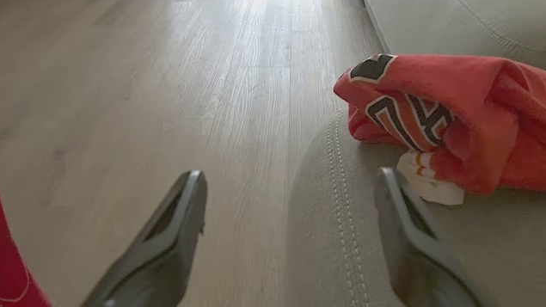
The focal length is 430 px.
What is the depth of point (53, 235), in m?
0.731
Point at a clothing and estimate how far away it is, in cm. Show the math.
Pixel: (481, 111)
Endpoints: (464, 189), (468, 55)
Span in pixels = √((468 − 464)² + (189 − 55)²) = 134 px
Real span ≈ 8.0 cm
Depth = focal length × real span / span in pixels = 430 × 8.0 / 134 = 25.7 cm
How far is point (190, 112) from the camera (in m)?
1.074
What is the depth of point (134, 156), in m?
0.922
